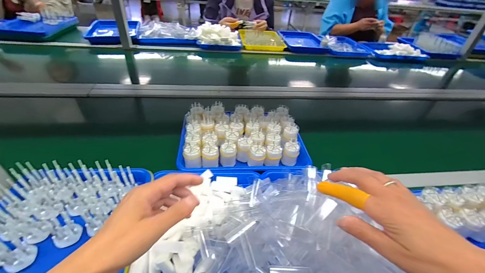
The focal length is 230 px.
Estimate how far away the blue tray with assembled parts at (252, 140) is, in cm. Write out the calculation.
Edge pixels: (176, 155), (310, 157)
Actual size ≈ 36.5 cm
Size in the image = √((310 − 176)² + (157 − 155)²) = 134 px
Depth = focal length × actual size / size in the image = 230 × 36.5 / 134 = 62.6 cm
